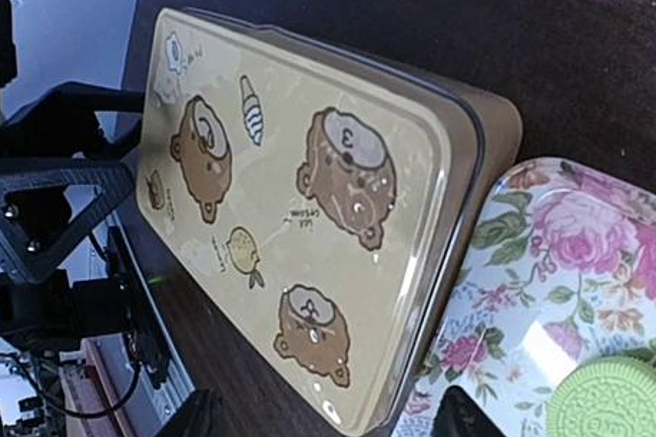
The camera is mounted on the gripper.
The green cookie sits 9 cm from the gripper's fingertips.
